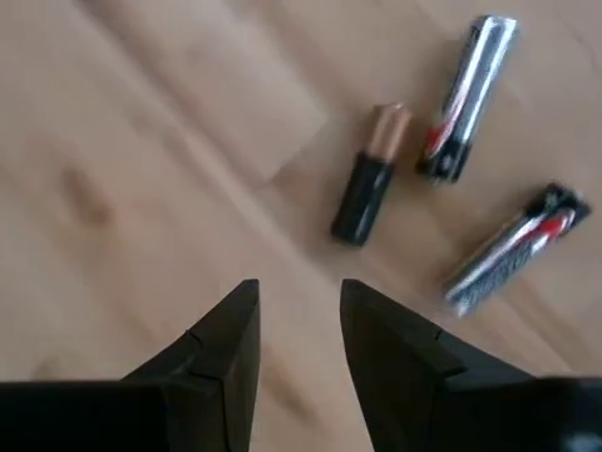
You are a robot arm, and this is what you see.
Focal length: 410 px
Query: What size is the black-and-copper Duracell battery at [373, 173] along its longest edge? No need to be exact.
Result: Roughly 5 centimetres.
